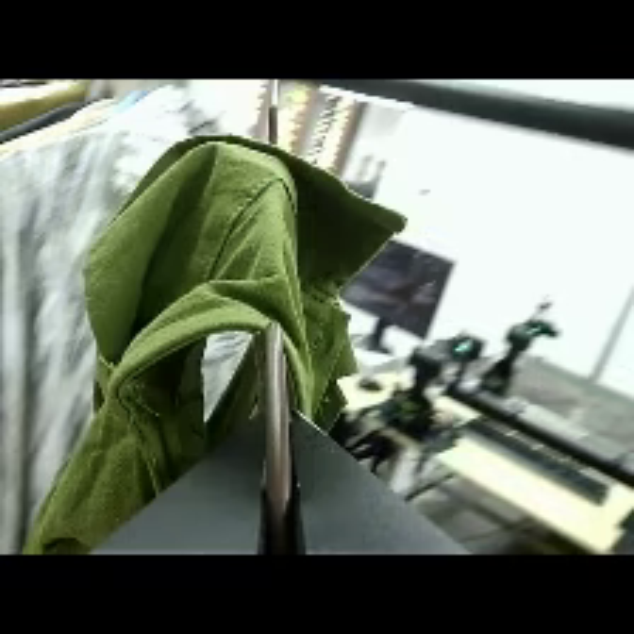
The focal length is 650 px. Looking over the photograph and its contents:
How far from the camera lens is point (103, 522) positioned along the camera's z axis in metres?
0.158

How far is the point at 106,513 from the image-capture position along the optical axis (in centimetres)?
16.0
